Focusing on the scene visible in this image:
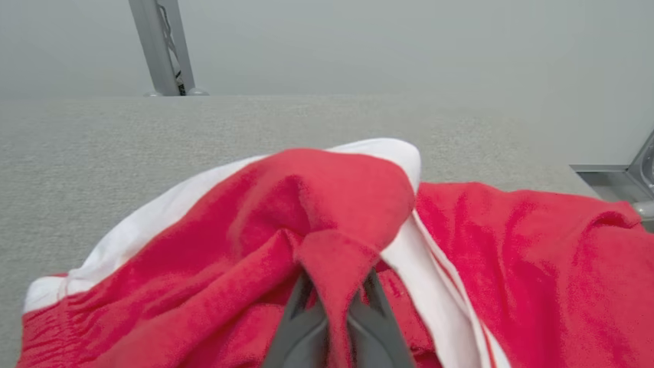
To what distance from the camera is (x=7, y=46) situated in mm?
542

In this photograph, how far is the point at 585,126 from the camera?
76.2cm

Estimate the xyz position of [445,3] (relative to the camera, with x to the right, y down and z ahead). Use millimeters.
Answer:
(180, -275, 578)

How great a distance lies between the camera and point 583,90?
2.297 ft

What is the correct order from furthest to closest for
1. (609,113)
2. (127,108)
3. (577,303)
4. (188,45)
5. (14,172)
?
(609,113) → (188,45) → (127,108) → (14,172) → (577,303)

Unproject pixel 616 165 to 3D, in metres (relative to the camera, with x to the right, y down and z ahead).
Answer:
(0.660, -0.043, 0.845)

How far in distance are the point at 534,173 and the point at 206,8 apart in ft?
1.626

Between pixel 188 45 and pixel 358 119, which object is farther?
pixel 188 45

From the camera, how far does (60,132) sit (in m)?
0.287

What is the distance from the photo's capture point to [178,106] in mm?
338

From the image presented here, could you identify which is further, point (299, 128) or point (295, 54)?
point (295, 54)

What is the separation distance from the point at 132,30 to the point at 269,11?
203mm

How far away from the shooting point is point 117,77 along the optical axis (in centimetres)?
59.8

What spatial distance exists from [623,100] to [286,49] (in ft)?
2.169

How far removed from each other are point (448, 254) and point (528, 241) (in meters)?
0.042

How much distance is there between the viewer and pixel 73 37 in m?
0.550

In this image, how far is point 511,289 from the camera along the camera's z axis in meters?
0.179

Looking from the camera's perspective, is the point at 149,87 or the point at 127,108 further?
the point at 149,87

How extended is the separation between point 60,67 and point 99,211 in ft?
1.576

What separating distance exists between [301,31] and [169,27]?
0.198 m

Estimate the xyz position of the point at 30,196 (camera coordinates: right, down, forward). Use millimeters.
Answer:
(-183, 8, 230)

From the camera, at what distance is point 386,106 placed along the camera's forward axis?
0.377m

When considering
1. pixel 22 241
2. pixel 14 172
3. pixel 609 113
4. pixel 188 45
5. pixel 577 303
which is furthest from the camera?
pixel 609 113
